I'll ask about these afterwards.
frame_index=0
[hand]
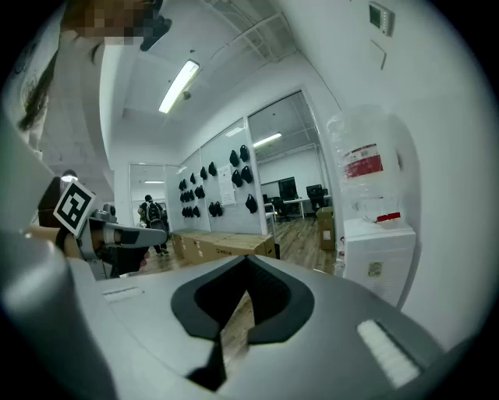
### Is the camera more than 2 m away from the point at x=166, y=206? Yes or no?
yes

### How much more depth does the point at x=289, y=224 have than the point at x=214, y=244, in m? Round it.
~2.5 m

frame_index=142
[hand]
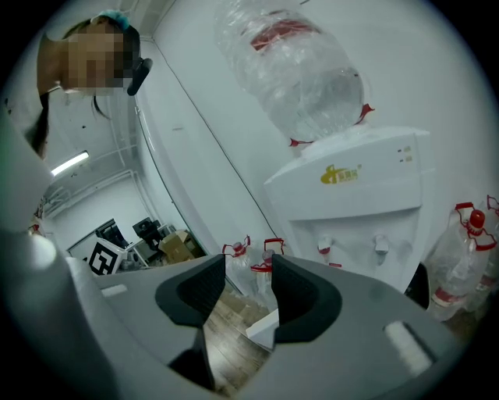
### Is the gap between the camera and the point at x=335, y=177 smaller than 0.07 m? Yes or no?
no

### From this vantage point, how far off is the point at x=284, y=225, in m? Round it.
~0.3 m

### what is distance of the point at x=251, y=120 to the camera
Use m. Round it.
~0.5 m

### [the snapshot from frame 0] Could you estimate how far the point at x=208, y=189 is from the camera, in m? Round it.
~2.3 m

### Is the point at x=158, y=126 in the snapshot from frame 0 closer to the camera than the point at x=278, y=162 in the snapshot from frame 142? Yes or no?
no

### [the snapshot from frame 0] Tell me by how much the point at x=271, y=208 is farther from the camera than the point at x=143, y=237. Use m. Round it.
~4.8 m

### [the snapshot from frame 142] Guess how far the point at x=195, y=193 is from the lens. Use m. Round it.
~0.7 m

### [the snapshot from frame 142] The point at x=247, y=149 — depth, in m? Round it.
~0.5 m

